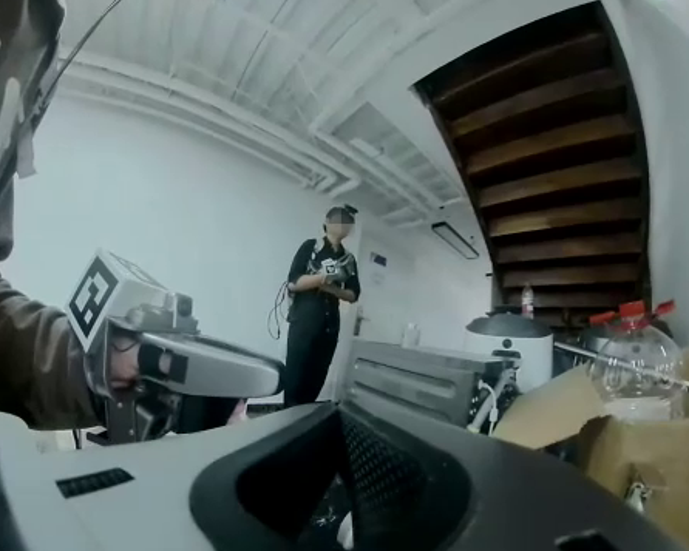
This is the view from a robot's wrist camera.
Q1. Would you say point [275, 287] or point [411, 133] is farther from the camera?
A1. point [275, 287]

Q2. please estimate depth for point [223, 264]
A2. 1.79 m

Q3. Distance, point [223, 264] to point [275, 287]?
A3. 0.50 m

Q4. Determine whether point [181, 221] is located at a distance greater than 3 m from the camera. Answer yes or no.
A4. no

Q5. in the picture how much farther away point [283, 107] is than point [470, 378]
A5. 1.19 m

